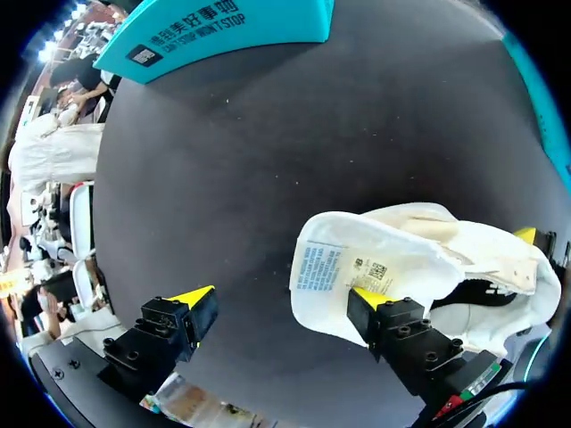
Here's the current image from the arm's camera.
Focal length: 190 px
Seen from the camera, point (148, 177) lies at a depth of two hundred thirty millimetres.
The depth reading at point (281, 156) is one hundred seventy millimetres.
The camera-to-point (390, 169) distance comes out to one hundred forty-three millimetres.
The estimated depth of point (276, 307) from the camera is one hundred eighty-eight millimetres.
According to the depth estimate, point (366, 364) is one hundred sixty-five millimetres from the camera.
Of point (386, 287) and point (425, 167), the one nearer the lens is point (386, 287).
